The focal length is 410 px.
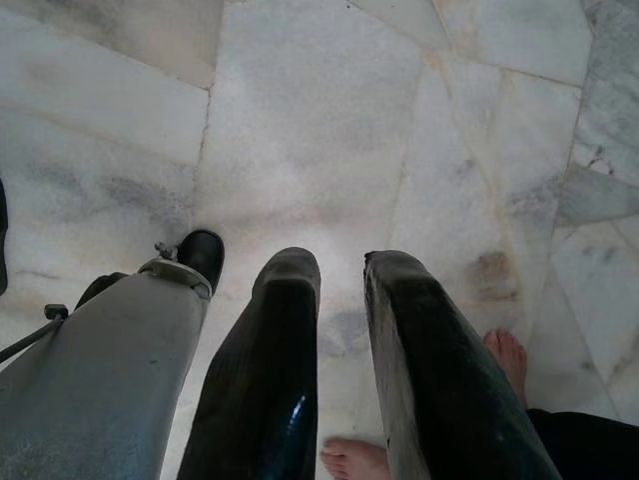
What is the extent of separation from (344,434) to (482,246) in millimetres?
410

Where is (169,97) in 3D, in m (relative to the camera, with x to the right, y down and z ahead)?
(-0.217, -0.203, 0.587)

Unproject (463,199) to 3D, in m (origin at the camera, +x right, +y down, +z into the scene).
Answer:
(0.253, -0.063, 0.694)

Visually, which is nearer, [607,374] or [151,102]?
[151,102]

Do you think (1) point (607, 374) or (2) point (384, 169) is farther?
(1) point (607, 374)

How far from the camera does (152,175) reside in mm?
597

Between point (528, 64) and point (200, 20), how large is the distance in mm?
543

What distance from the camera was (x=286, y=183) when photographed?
24.85 inches

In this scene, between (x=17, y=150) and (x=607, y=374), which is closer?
(x=17, y=150)

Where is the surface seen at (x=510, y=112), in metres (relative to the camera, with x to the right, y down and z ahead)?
(0.334, -0.213, 0.690)

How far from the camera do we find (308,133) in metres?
0.630

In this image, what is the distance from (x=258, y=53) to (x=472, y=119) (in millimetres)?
368

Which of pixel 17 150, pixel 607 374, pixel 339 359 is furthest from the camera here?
pixel 607 374

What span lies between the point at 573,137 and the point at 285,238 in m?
0.553

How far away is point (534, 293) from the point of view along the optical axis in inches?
29.12

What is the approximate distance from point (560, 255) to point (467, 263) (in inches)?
8.04

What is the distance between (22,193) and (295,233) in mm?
396

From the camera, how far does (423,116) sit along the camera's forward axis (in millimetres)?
660

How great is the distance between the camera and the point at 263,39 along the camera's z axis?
60.0cm

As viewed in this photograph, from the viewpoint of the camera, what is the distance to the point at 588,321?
783 millimetres

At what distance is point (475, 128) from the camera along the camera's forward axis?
68.1cm

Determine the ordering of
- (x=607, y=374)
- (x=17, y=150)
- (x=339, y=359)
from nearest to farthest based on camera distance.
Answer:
(x=17, y=150), (x=339, y=359), (x=607, y=374)

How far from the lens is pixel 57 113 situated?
56.5 centimetres
